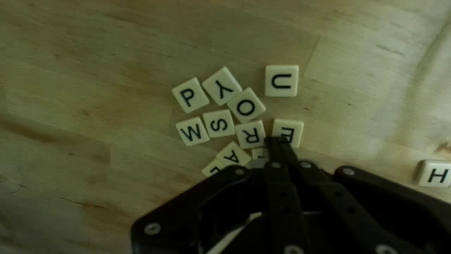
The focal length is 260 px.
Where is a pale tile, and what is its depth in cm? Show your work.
Location: (246, 106)
Edge pixels: (235, 115), (258, 98)
Apparent size = sqrt((258 - 235)^2 + (115 - 98)^2) = 29 px
Real size: about 1.8 cm
Depth = focal length * real size / apparent size = 260 * 1.8 / 29 = 16.1 cm
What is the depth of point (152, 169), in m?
0.20
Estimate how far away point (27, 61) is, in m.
0.17
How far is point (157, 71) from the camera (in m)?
0.17
